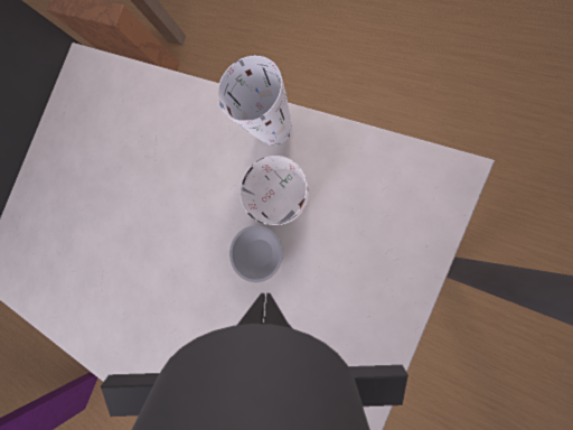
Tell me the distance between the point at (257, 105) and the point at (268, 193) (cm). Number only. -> 15.2
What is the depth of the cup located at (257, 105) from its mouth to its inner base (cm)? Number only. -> 12.3
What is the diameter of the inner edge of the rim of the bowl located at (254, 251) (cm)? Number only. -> 8.6
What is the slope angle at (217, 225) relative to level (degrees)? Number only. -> 0
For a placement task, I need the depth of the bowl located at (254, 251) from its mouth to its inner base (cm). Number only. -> 2.2
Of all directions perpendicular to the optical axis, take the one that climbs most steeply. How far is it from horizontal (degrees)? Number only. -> 15
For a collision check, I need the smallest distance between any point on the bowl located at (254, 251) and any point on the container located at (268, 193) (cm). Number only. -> 0.7
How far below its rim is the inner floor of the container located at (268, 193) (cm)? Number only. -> 5.0
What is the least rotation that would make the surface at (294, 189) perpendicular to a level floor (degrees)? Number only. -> 90
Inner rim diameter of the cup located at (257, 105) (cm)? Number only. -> 9.1
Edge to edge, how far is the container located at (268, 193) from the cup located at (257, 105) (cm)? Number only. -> 3.1
